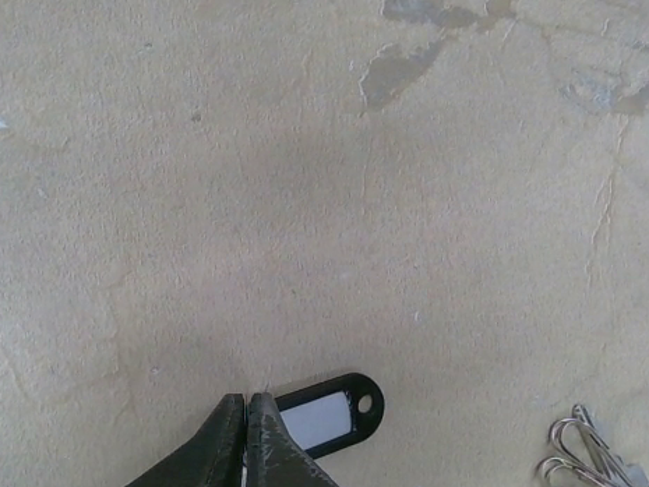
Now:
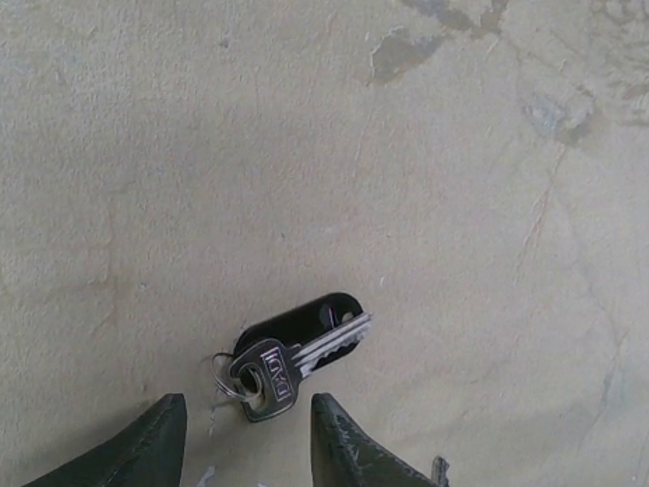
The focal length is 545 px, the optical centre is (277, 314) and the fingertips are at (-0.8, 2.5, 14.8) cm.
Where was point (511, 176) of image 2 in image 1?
[560, 168]
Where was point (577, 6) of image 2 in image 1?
out of view
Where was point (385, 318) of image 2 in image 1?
[429, 354]
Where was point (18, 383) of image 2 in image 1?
[53, 479]
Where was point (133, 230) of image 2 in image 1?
[136, 319]
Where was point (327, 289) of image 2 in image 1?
[353, 335]
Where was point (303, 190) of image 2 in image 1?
[308, 241]
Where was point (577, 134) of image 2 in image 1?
[642, 99]
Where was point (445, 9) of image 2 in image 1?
[440, 10]
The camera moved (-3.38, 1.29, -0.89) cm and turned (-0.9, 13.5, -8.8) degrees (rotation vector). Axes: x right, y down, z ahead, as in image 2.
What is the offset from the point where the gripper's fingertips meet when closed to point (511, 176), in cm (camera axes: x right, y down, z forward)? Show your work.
Match in image 1: (560, 168)
Lens distortion: small
Corrected for the turn = (560, 168) rotated by (0.9, -13.5, 8.8) degrees = (431, 204)
Shift in x = 431 − 511 = -80 px
Pixels from centre = 431 − 277 = 154 px
Depth = (focal length × move right − pixels from centre × move ahead) / shift = (545 × (-3.38) − 154 × (-0.89)) / (-80) = (-1842.1 − (-137.06)) / (-80) = -1705.04 / (-80) = 21.3 cm
Right of the camera = (x − centre x) × depth / focal length = (511 − 277) × 21.3 / 545 = 9.1 cm
Down from the camera = (y − centre y) × depth / focal length = (176 − 314) × 21.3 / 545 = -5.4 cm
From the fingertips = (right, down, depth) − fingertips = (9.1, -5.4, 21.3) − (-0.8, 2.5, 14.8) = (9.9, -7.9, 6.5) cm
Between the fingers? no
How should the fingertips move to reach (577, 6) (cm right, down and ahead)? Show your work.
Match in image 1: out of view, so can't triangulate
Estimated depth ≈ 22.0 cm
Right of the camera ≈ 12.3 cm
Down from the camera ≈ -12.6 cm
From the fingertips = (right, down, depth) − fingertips = (12.3, -12.6, 22.0) − (-0.8, 2.5, 14.8) = (13.1, -15.1, 7.2) cm
Between the fingers? no
